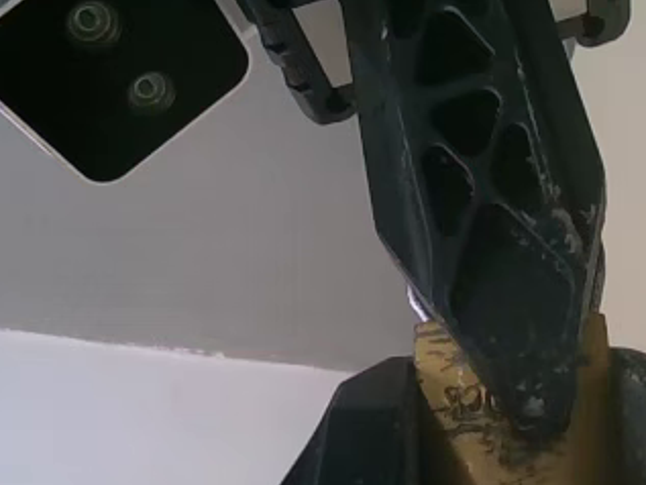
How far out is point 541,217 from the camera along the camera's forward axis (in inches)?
3.48

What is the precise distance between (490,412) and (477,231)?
0.067 feet

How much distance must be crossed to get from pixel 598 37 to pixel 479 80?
0.181 feet

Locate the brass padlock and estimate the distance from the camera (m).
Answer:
(510, 443), 0.084 m

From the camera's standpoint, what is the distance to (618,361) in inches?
3.36

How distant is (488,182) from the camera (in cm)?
8.9

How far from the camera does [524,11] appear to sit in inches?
3.78

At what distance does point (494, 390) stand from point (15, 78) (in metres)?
0.101

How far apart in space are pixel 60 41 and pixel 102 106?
14mm

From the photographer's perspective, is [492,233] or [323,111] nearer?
[492,233]

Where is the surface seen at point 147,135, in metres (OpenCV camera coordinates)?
(-0.032, -0.020, 0.160)

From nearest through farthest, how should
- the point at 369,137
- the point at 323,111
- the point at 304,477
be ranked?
the point at 304,477 → the point at 369,137 → the point at 323,111

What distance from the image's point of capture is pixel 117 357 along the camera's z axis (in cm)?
97.4

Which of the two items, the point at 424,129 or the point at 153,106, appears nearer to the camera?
the point at 424,129

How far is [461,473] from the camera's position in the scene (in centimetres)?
8.5

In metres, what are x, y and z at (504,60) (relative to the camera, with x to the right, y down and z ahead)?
(0.021, -0.021, 0.092)

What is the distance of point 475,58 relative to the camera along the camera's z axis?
0.310 feet

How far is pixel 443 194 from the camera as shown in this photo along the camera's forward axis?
0.091m
